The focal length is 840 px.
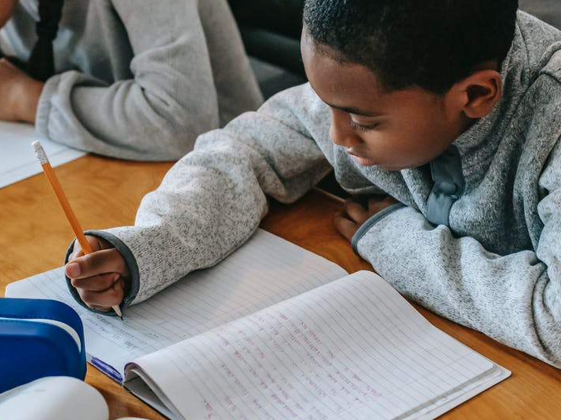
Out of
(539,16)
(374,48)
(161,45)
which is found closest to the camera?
(374,48)

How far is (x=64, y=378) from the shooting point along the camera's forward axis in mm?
644

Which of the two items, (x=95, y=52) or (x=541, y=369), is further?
(x=95, y=52)

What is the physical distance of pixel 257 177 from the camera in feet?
3.27

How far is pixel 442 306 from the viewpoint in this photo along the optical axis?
2.61 ft

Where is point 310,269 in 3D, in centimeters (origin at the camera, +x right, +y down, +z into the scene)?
(3, 6, 88)

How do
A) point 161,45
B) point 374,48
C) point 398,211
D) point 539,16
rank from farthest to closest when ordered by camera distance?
point 539,16
point 161,45
point 398,211
point 374,48

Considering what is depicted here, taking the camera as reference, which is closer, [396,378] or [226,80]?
[396,378]

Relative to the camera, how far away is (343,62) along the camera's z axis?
0.73m

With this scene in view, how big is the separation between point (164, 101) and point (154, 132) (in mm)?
57

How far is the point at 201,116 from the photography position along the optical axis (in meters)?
1.22

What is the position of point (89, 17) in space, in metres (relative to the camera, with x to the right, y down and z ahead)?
(-0.29, -0.29, 1.28)

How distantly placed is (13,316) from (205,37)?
2.53 feet

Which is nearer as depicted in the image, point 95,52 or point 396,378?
point 396,378

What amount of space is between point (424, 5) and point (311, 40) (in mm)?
109

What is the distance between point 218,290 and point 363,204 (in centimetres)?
24

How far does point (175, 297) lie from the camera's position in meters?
0.86

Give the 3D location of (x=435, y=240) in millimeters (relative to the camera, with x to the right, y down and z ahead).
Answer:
(154, 30, 840)

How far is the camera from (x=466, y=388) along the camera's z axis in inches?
27.7

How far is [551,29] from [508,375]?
1.15ft

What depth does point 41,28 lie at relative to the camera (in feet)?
4.20

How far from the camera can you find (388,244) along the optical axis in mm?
870

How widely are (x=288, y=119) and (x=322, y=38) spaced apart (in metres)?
0.30
